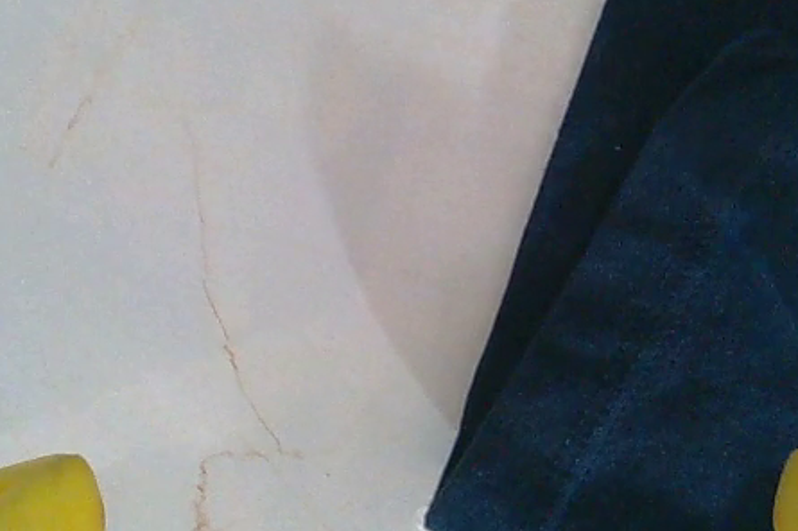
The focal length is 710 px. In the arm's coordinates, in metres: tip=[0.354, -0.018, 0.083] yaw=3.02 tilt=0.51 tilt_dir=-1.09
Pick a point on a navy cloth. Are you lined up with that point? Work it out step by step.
Navy cloth: pixel (687, 332)
Where the gripper would land: (524, 376)
Error right in the picture: about 0.034 m
Error up in the picture: about 0.011 m
Picture right, in the arm's axes = (cos(yaw), sin(yaw)) = (cos(3.02), sin(3.02)) = (-0.993, 0.121)
Picture up, in the arm's axes = (-sin(yaw), cos(yaw)) = (-0.121, -0.993)
Move = error right * picture right + error up * picture up = 0.034 * (-0.993, 0.121) + 0.011 * (-0.121, -0.993) = (-0.035, -0.007) m
Target = tip + move = (0.354, -0.018) + (-0.035, -0.007) = (0.319, -0.025) m
Length of the move = sqrt((-0.035)^2 + (-0.007)^2) = 0.036 m
Lined up (within 0.02 m)? 0.036 >= 0.02, so no
